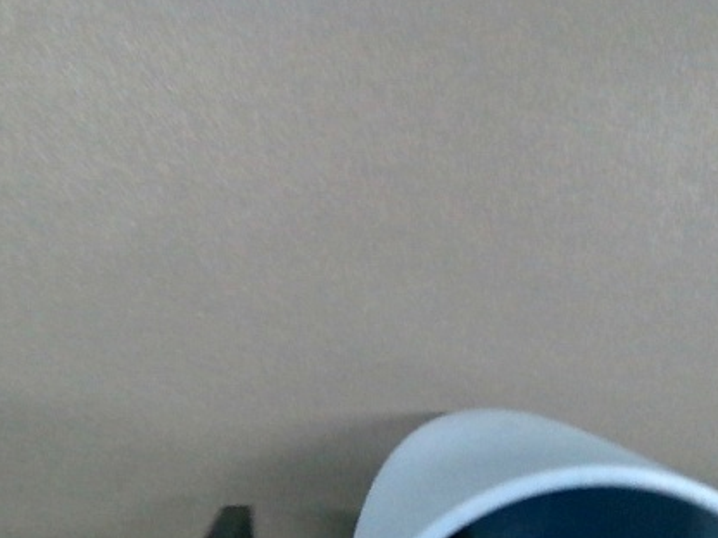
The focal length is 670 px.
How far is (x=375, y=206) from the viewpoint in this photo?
7.75 inches

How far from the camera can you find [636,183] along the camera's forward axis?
0.199 meters

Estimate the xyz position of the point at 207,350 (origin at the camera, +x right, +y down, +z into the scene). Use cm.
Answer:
(-4.4, 2.4, 19.5)

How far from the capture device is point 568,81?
19.9 centimetres

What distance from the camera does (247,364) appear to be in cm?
19.5

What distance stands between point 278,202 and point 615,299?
104mm

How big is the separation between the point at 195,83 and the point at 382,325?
8.8 centimetres

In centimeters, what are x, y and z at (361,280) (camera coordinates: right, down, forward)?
(0.1, 0.3, 19.6)

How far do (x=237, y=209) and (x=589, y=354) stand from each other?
0.112 metres

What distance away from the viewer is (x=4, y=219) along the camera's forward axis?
195mm

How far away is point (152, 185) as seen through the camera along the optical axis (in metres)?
0.196

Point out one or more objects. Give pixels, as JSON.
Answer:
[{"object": "cup", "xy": [518, 499]}]

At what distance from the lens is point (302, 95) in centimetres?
19.8

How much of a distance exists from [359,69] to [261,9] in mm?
33

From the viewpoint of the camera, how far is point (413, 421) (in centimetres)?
19.5
